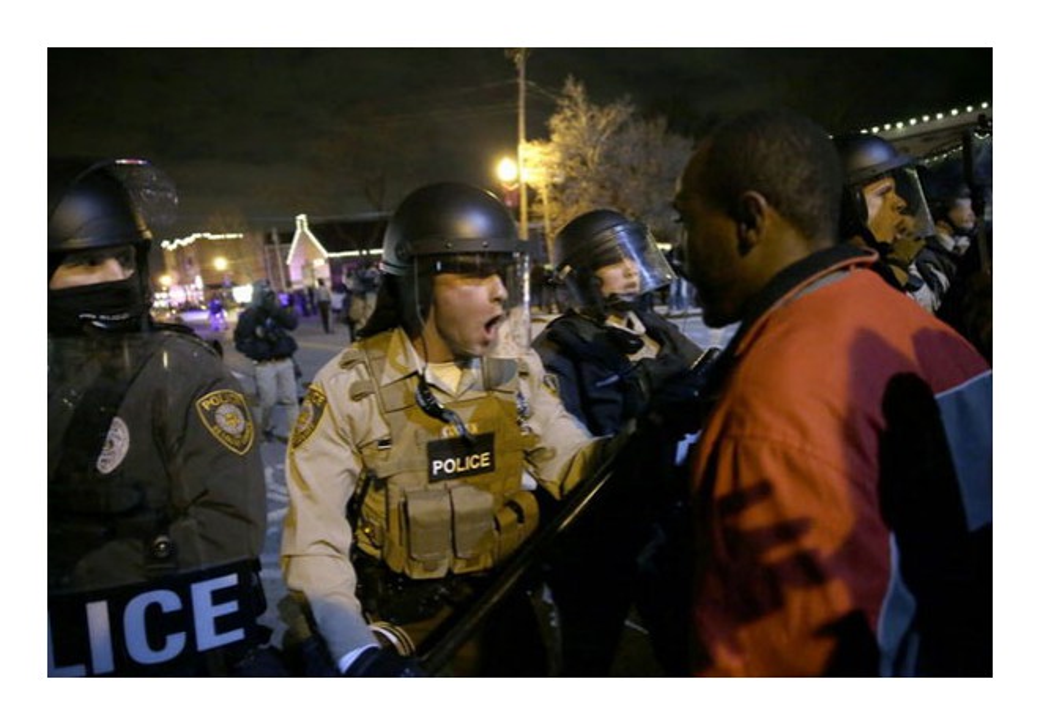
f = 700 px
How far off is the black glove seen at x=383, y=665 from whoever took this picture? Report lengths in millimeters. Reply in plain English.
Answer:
The range from the camera to the black glove seen at x=383, y=665 is 1165 millimeters.
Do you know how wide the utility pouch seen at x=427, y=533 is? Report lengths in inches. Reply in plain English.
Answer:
The width of the utility pouch seen at x=427, y=533 is 3.1 inches.
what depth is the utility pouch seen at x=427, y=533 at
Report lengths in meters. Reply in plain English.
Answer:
From the lens, the utility pouch seen at x=427, y=533 is about 1.363 meters away.
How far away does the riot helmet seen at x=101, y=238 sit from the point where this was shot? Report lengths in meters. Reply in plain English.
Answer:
The riot helmet seen at x=101, y=238 sits 1.308 meters from the camera.
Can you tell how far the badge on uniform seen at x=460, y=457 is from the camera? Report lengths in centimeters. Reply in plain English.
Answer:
The z-distance from the camera to the badge on uniform seen at x=460, y=457 is 142.1 centimeters.
